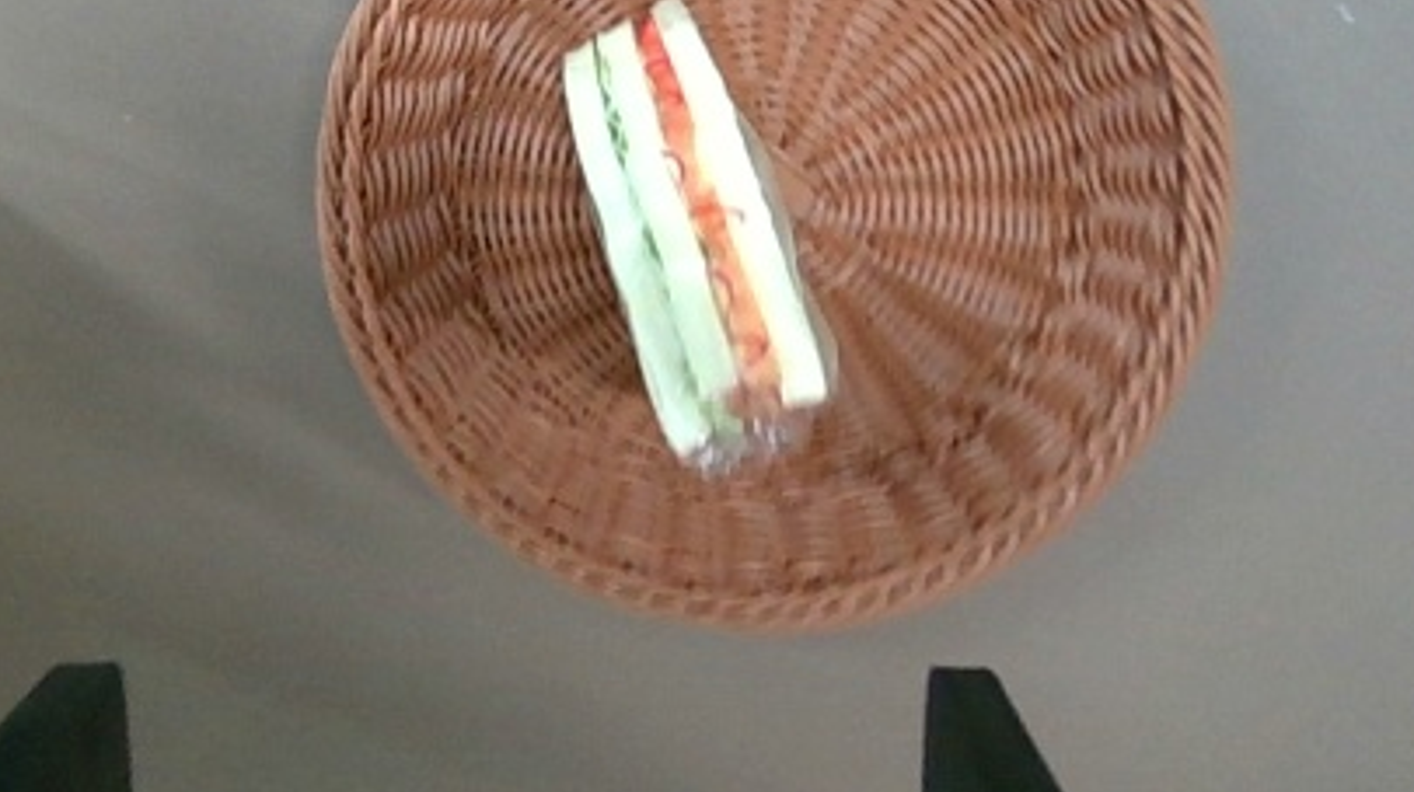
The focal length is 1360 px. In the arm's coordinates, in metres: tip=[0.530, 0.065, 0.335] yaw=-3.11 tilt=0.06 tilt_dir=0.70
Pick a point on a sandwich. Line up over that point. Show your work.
Sandwich: pixel (700, 252)
Where the gripper would land: (627, 263)
Gap right in the picture ≈ 0.021 m
Gap up in the picture ≈ 0.004 m
Picture right, in the arm's axes = (cos(yaw), sin(yaw)) = (cos(-3.11), sin(-3.11)) = (-1.000, -0.032)
Picture up, in the arm's axes = (-sin(yaw), cos(yaw)) = (0.032, -1.000)
Move = gap right · picture right + gap up · picture up = 0.021 · (-1.000, -0.032) + 0.004 · (0.032, -1.000) = (-0.021, -0.005) m
New position = tip + move = (0.530, 0.065) + (-0.021, -0.005) = (0.509, 0.060) m
Length of the move = √((-0.021)² + (-0.005)²) = 0.022 m
Lined up already (within 0.02 m)? 0.022 ≥ 0.02, so no
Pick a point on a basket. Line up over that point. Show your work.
Basket: pixel (1049, 26)
Where the gripper would land: (627, 263)
Gap right in the picture ≈ 0.141 m
Gap up in the picture ≈ 0.066 m
Picture right, in the arm's axes = (cos(yaw), sin(yaw)) = (cos(-3.11), sin(-3.11)) = (-1.000, -0.032)
Picture up, in the arm's axes = (-sin(yaw), cos(yaw)) = (0.032, -1.000)
Move = gap right · picture right + gap up · picture up = 0.141 · (-1.000, -0.032) + 0.066 · (0.032, -1.000) = (-0.139, -0.071) m
New position = tip + move = (0.530, 0.065) + (-0.139, -0.071) = (0.391, -0.006) m
Length of the move = √((-0.139)² + (-0.071)²) = 0.156 m
Lined up already (within 0.02 m)? 0.156 ≥ 0.02, so no
